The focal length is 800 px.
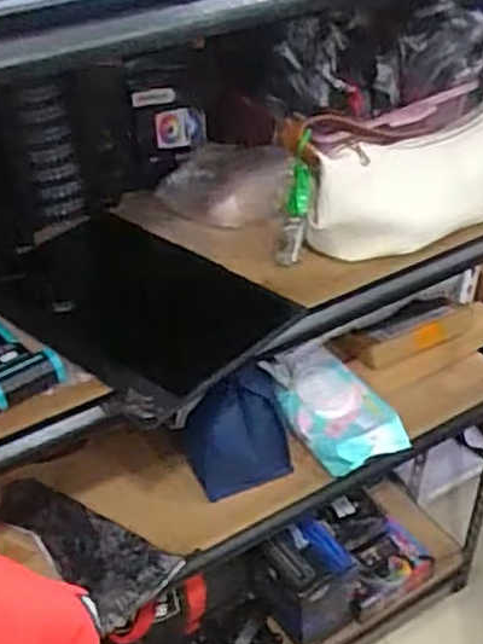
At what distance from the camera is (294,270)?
40.59 inches

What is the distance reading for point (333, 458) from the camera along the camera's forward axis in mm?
1194

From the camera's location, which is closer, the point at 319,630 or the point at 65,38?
the point at 65,38

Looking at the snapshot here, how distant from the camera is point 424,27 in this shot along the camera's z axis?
117.6 cm

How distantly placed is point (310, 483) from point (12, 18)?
0.805m

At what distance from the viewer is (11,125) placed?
1.054m

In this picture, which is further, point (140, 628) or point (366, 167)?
point (140, 628)

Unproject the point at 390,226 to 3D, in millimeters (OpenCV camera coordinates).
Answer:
(190, -119, 1021)

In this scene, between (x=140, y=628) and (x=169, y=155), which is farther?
(x=140, y=628)

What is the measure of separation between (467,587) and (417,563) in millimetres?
202

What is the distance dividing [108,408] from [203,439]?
0.334m

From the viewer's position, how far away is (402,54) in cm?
115.4

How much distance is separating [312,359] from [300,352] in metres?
0.024

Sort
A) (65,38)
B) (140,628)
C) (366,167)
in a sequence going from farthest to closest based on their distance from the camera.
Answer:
(140,628), (366,167), (65,38)

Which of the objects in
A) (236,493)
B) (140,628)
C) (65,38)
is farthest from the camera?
(140,628)

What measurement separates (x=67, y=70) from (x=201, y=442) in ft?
1.856

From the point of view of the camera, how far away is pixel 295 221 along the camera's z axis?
1014 mm

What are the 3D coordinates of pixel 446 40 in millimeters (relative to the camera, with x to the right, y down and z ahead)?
(297, -404, 1180)

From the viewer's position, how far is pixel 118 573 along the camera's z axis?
1.088 meters

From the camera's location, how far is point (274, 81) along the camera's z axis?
1.212 meters

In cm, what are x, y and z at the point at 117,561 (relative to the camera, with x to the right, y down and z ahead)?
(-17.1, 33.3, 109.8)

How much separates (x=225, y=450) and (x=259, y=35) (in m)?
0.589

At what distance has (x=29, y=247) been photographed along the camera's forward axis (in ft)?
3.624
